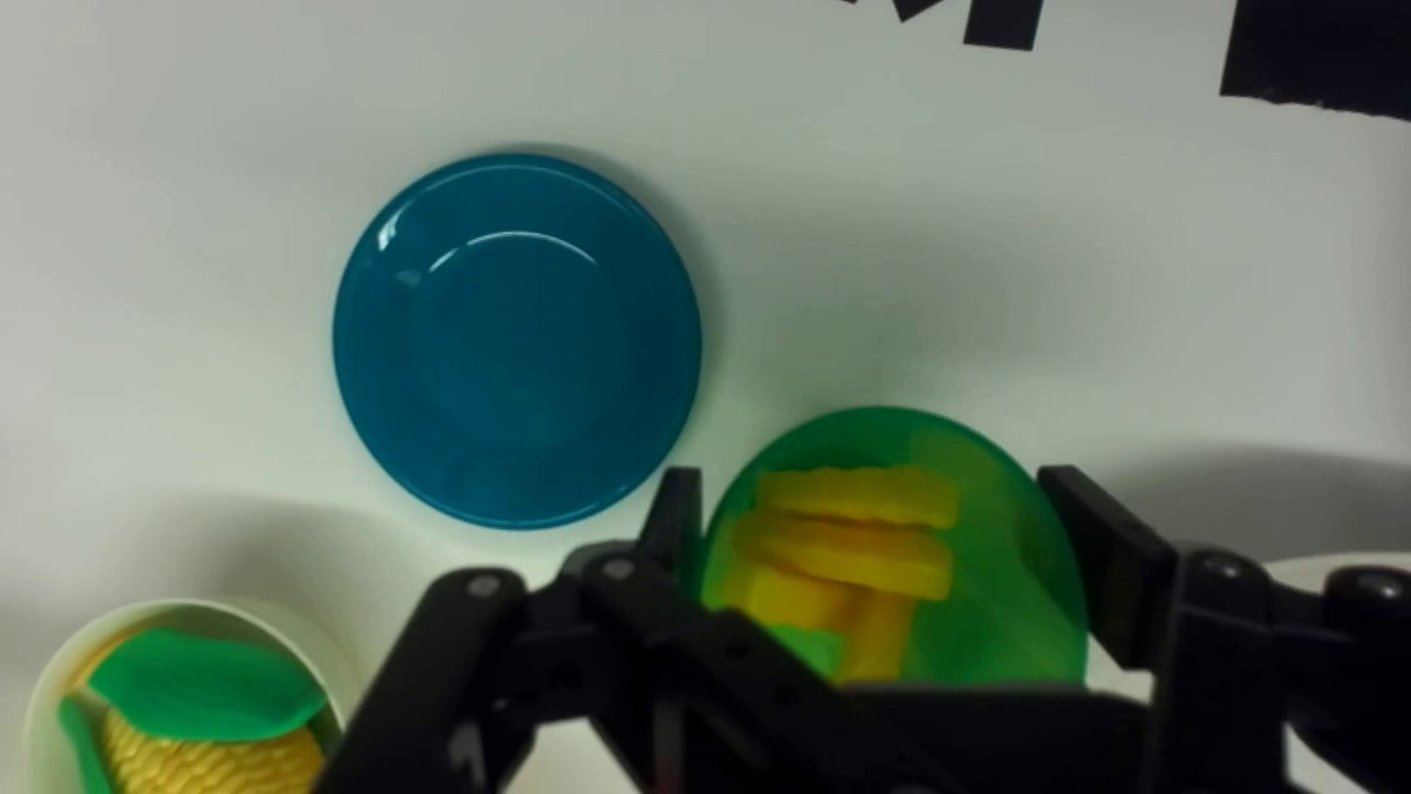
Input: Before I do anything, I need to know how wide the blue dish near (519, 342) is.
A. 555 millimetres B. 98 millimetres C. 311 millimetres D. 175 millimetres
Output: B. 98 millimetres
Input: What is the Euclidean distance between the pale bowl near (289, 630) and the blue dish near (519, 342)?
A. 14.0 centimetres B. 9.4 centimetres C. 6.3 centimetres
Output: B. 9.4 centimetres
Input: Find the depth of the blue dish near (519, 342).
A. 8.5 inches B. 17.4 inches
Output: A. 8.5 inches
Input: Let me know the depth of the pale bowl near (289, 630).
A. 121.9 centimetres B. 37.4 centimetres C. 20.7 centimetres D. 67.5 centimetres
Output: C. 20.7 centimetres
